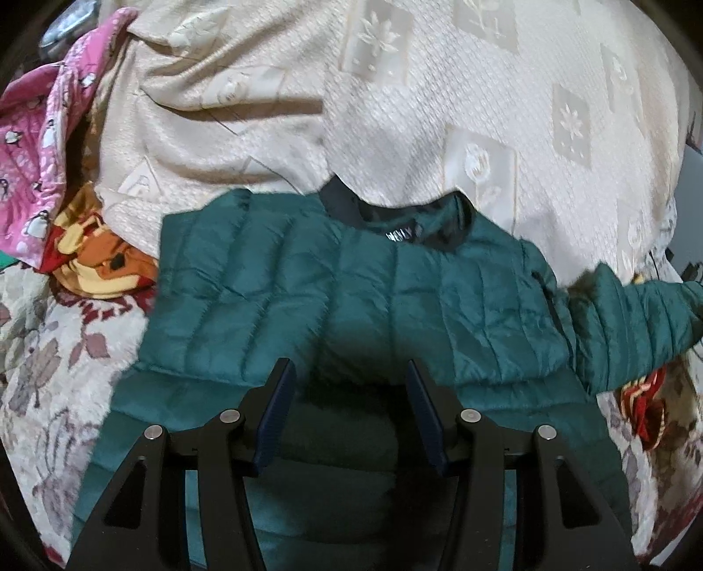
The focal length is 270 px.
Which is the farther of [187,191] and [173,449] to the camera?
[187,191]

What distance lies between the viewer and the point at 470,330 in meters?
0.220

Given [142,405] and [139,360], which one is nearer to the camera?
[142,405]

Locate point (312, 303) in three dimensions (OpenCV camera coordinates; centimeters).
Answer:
(-3.0, 0.7, 20.3)

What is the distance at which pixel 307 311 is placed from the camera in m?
0.198

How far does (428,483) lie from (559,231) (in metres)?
0.351

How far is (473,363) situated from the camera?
0.610ft

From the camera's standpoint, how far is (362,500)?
0.117 metres

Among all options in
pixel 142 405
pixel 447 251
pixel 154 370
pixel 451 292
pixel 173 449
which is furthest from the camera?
pixel 447 251

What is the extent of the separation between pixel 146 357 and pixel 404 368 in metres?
0.192

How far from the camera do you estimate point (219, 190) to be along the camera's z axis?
0.947ft

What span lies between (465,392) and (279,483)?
14.5 centimetres

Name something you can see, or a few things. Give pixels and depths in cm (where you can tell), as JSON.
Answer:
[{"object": "dark green quilted jacket", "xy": [352, 299], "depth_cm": 21.1}, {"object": "orange cartoon cloth", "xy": [97, 246]}, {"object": "cream patterned blanket", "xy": [440, 110], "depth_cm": 25.7}]

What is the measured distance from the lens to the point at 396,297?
220mm

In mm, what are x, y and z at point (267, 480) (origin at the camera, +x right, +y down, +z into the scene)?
(-47, 103, 119)

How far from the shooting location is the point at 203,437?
6.4 cm

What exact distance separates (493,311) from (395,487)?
0.181m

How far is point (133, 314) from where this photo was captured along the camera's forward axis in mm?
227
